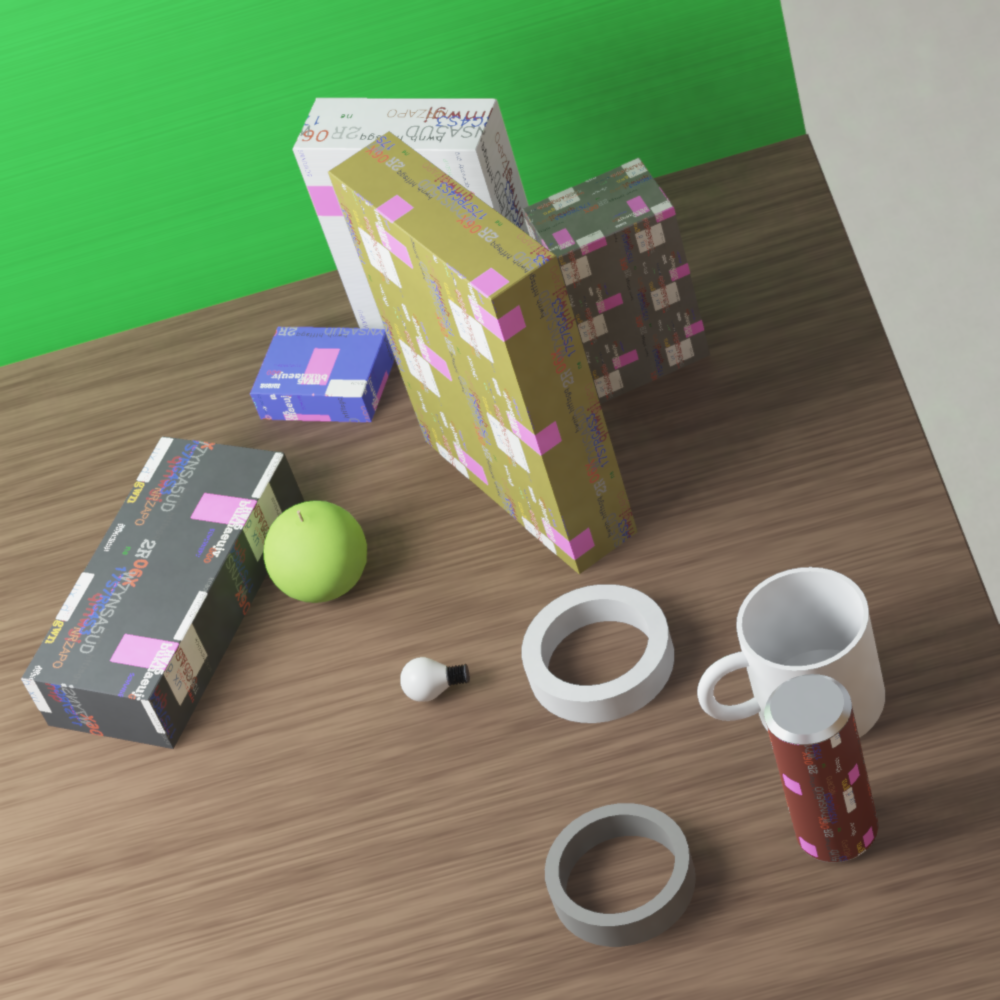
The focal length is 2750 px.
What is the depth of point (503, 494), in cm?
199.3
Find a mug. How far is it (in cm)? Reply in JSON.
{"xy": [802, 636], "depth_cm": 184.4}
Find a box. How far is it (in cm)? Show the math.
Location: (323, 374)
Edges: (259, 372), (388, 375)
Apparent size = √((388 − 259)² + (375 − 372)²) = 129 px
Physical size ≈ 10.1 cm
Distance from the camera = focal length × physical size ÷ apparent size = 2750 × 10.1 ÷ 129 = 215.3 cm
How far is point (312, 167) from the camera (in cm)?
203.6
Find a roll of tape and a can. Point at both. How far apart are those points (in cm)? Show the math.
Roll of tape: at (613, 692), depth ≈ 184.5 cm
Can: at (822, 767), depth ≈ 166.4 cm
Gap across the image ≈ 12.4 cm
Depth gap = 184.5 − 166.4 = 18.1 cm
Total distance = √(gap across the image² + depth gap²) = √(12.4² + 18.1²) = 21.9 cm
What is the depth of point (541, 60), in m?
2.25
